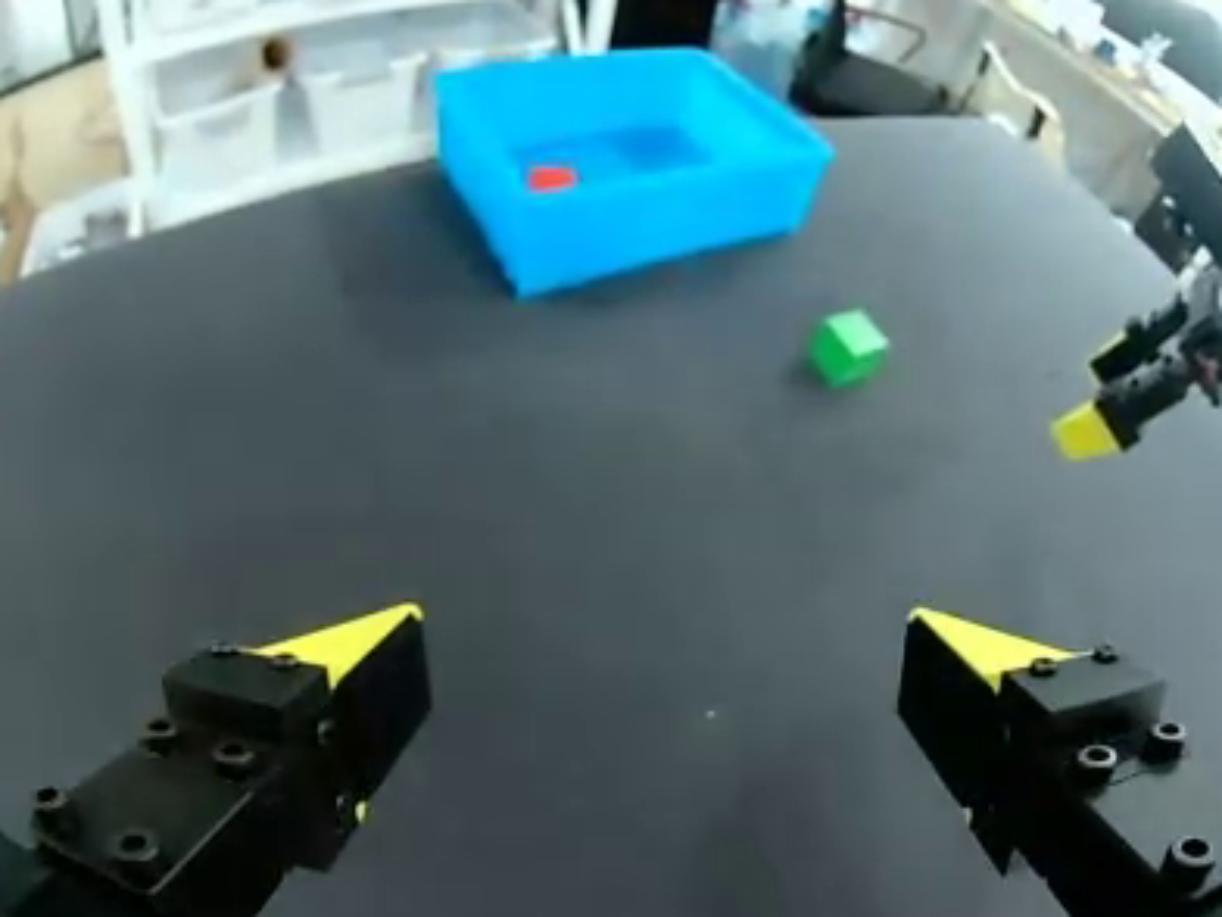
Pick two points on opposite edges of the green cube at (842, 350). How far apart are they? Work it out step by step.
Physical span: about 4.8 cm
Endpoints: (815, 378), (872, 321)
Apparent span = sqrt((872 - 815)^2 + (378 - 321)^2) = 81 px
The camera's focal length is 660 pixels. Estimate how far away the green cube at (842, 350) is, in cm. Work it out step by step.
Distance = focal length * physical span / apparent span = 660 * 4.8 / 81 = 39.1 cm
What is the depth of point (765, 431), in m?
0.344
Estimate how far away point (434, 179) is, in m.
0.431
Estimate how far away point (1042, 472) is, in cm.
36.7
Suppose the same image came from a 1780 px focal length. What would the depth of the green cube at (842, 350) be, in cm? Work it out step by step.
Distance = focal length * physical span / apparent span = 1780 * 4.8 / 81 = 105.5 cm
